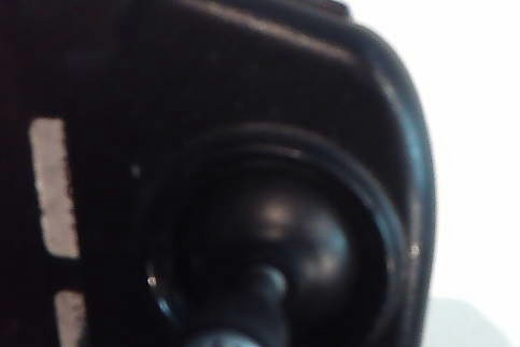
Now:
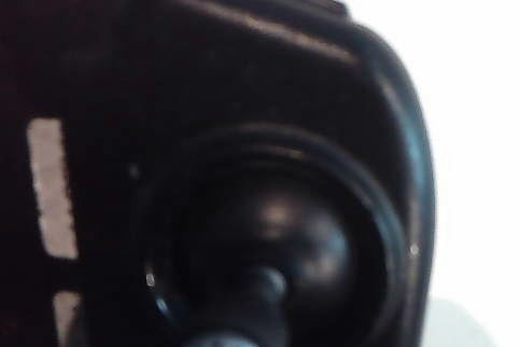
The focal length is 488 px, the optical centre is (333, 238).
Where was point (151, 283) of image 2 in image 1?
[152, 284]
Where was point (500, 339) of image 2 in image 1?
[512, 338]
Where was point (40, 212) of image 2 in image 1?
[41, 212]
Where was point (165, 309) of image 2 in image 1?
[166, 309]
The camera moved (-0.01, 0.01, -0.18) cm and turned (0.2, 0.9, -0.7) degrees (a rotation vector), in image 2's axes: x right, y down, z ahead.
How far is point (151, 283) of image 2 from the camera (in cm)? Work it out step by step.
In image 1: (152, 284)
Lens distortion: small
Corrected for the turn = (152, 284) rotated by (-0.2, -0.9, 0.7) degrees = (143, 284)
Disparity in x = 143 - 151 = -8 px, too small to triangulate
Depth by eye ≈ 6.4 cm
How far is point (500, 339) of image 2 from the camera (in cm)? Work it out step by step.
In image 1: (512, 338)
Lens distortion: small
Corrected for the turn = (512, 338) rotated by (-0.2, -0.9, 0.7) degrees = (502, 341)
Disparity in x = 502 - 500 = 2 px, too small to triangulate
Depth by eye ≈ 10.9 cm
